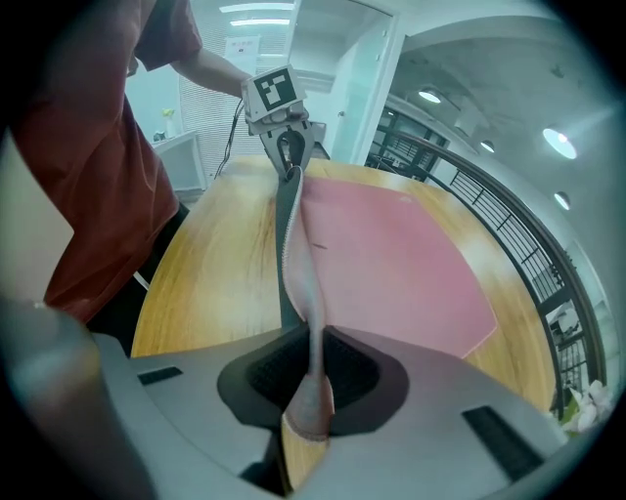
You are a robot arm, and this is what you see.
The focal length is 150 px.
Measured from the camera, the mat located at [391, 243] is 23.2 centimetres away.
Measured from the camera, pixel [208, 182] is 154.2 centimetres away.
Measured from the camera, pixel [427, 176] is 92.8 centimetres away.
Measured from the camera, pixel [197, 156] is 124.8 centimetres away.
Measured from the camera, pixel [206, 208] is 22.4 centimetres away.
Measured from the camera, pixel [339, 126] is 194.5 centimetres away.
